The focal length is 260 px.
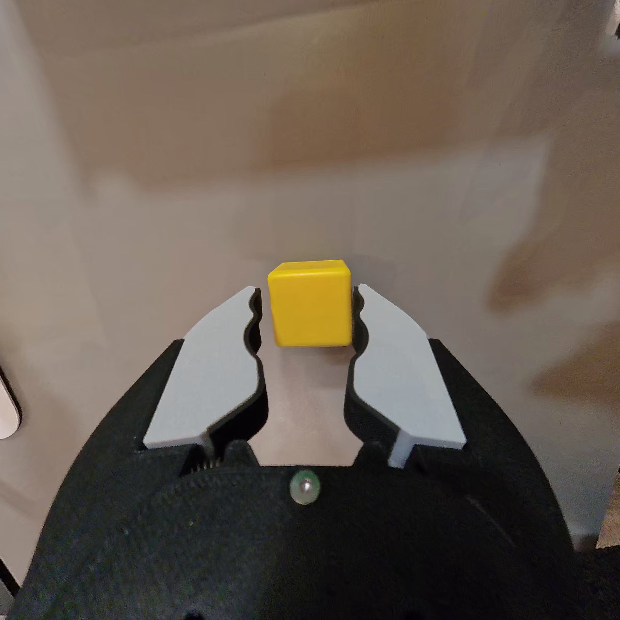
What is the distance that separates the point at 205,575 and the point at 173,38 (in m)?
0.213

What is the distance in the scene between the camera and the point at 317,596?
38mm

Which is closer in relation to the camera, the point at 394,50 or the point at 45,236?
the point at 394,50

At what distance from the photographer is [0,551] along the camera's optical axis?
0.273m

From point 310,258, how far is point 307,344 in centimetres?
5.9

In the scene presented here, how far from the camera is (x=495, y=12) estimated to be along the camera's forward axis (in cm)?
12.6

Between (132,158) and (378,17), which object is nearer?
(378,17)

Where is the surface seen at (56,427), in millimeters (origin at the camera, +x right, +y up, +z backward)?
(-212, -98, -218)

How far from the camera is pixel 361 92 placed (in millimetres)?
138

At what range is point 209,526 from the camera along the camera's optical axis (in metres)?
0.045

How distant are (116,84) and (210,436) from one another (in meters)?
0.193

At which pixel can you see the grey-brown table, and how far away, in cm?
[302,151], 14.8 cm

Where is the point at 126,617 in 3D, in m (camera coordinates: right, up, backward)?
(-0.026, -0.043, -0.036)

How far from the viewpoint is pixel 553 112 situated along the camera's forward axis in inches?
5.35

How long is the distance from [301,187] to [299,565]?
0.160 m

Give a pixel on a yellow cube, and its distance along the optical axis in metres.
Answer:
(310, 308), 0.131 metres

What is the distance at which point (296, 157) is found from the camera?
14.9 centimetres

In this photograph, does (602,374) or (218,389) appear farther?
(602,374)

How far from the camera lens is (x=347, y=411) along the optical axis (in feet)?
0.254
